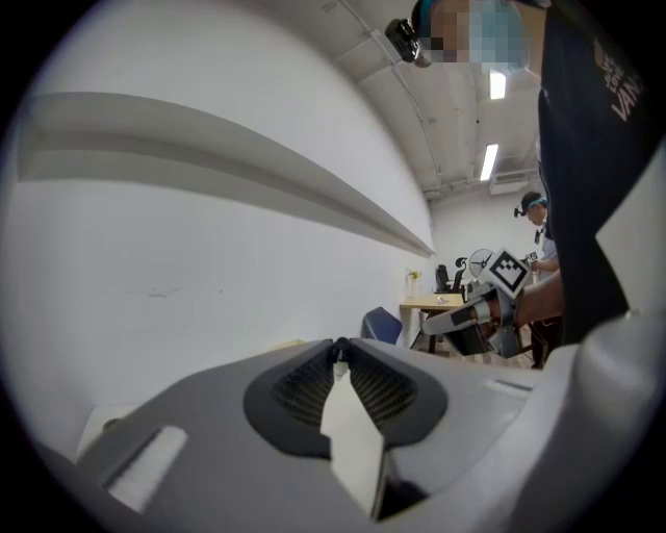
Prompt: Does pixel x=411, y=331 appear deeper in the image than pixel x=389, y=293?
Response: Yes.

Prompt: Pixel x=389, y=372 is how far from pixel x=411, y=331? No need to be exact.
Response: I get 202 centimeters.

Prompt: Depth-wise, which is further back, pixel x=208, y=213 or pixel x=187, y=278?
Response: Pixel x=208, y=213 sits farther back.

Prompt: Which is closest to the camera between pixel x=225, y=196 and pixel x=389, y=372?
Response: The nearer one is pixel x=389, y=372.

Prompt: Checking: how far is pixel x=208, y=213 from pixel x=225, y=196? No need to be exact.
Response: My estimate is 8 centimeters.

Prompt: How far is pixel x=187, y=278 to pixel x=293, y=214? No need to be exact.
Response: Approximately 44 centimeters.

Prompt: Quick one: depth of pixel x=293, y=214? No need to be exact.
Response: Roughly 62 centimeters from the viewpoint.

